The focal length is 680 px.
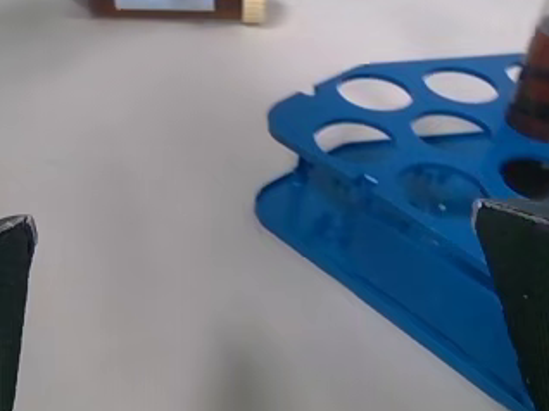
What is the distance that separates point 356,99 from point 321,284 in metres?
0.113

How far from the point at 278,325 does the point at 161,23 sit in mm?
222

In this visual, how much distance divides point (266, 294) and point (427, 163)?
6.8cm

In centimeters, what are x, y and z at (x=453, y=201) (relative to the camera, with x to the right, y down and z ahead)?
(5.7, -0.1, 22.5)

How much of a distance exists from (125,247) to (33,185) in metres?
0.053

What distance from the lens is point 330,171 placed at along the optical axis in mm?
224

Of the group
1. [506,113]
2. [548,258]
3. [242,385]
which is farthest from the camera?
[506,113]

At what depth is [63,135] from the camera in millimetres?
292

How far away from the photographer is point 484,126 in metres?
0.254

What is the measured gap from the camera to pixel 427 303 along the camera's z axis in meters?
0.219

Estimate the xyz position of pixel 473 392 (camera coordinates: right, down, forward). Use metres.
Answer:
(0.060, 0.057, 0.212)

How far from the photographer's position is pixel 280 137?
0.764ft

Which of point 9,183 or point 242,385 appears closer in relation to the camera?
point 242,385

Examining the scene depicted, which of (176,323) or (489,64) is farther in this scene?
(489,64)

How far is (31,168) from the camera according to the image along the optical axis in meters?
0.273

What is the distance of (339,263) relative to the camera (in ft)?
0.788

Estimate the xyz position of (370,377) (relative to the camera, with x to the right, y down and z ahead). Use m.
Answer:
(0.029, 0.053, 0.212)

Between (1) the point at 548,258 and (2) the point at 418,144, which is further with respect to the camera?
(2) the point at 418,144

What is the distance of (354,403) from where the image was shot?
20.3 cm

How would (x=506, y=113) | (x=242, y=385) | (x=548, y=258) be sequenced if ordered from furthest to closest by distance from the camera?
(x=506, y=113)
(x=242, y=385)
(x=548, y=258)

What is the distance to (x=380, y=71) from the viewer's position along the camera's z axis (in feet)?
0.893

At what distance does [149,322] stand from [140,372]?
0.021 metres

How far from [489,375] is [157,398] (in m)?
0.099
